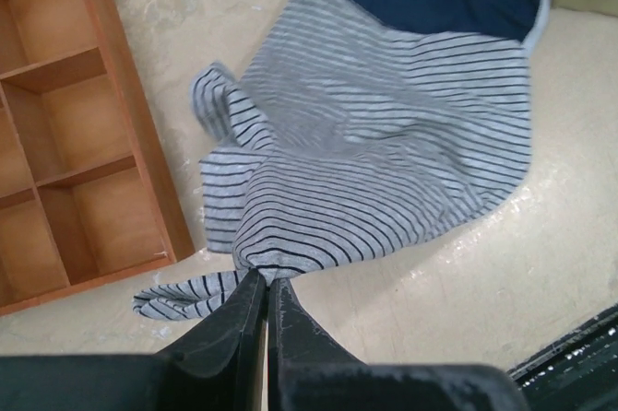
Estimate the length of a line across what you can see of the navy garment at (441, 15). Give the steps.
Real span ≈ 12.9 cm
Opposite edges: (373, 15), (536, 15)
Span in pixels = 536 − 373 = 163 px
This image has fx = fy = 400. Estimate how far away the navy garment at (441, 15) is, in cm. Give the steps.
Distance = focal length × real span ÷ span in pixels = 400 × 12.9 ÷ 163 = 31.7 cm
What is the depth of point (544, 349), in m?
0.339
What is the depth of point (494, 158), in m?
0.319
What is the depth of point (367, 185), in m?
0.288
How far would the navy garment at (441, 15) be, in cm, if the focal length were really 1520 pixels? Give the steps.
Distance = focal length × real span ÷ span in pixels = 1520 × 12.9 ÷ 163 = 120.3 cm
